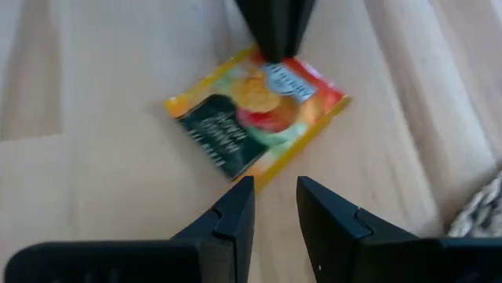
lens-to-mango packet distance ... 5.0 inches
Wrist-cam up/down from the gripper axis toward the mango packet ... Up
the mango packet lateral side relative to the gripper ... Left
